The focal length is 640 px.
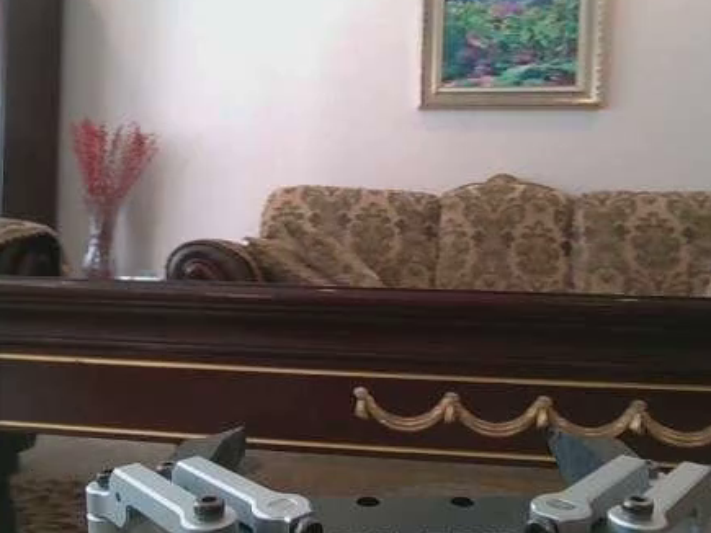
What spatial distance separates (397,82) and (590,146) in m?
0.89

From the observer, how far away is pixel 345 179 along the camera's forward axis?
2.91m

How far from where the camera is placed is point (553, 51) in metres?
2.78

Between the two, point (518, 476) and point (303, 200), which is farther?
point (303, 200)

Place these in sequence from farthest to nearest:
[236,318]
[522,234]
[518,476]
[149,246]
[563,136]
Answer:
[149,246]
[563,136]
[522,234]
[518,476]
[236,318]

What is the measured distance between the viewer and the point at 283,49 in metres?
2.99

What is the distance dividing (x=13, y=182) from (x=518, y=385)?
8.955 ft

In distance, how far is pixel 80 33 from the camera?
3.15m

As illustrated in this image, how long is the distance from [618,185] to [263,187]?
1.57 meters

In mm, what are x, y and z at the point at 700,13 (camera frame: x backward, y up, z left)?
(-2701, 1071, -1461)

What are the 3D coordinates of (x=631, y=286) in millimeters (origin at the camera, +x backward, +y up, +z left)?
(-2295, -75, -1003)

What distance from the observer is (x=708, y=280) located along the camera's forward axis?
229.9 cm

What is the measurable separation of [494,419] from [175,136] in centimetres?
264.2

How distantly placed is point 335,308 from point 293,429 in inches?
6.47

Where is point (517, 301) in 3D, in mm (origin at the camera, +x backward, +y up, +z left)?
(-716, -40, -182)

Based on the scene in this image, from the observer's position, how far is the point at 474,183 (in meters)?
2.66

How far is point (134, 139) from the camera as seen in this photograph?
9.911 feet

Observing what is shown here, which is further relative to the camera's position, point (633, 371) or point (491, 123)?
point (491, 123)

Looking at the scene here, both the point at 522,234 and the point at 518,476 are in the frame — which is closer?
the point at 518,476

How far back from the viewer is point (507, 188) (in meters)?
2.58

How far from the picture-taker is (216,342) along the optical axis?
0.80 m

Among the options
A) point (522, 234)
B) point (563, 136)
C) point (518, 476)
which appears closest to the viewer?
point (518, 476)

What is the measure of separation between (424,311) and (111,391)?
0.42 m
